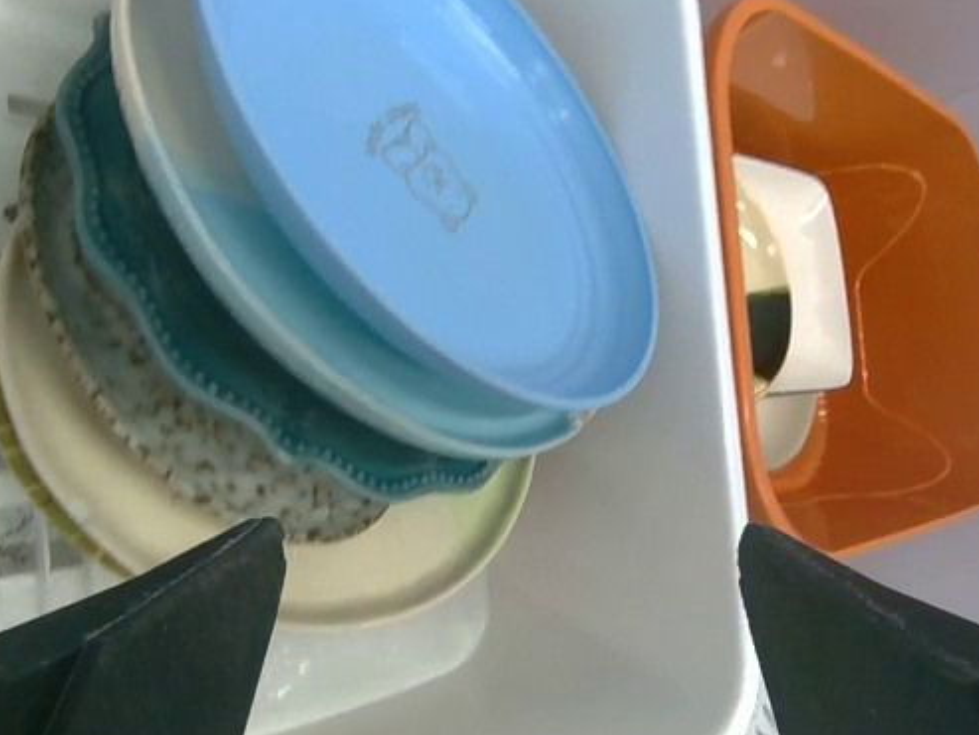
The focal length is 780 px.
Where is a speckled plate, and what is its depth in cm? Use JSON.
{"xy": [217, 463], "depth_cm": 25.5}
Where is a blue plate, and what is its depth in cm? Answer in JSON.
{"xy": [419, 142], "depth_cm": 26.4}
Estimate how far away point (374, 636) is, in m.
0.367
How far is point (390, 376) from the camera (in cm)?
21.4
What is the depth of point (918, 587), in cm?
68.5
